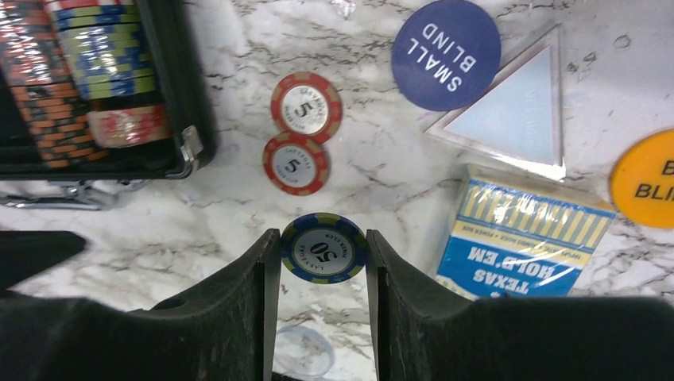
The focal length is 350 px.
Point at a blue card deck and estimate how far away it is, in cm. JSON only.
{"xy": [524, 238], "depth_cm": 16.5}
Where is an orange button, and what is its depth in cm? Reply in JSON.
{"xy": [648, 178], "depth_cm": 15.8}
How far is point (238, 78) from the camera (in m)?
0.190
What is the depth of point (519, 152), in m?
0.165
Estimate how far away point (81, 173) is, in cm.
19.7
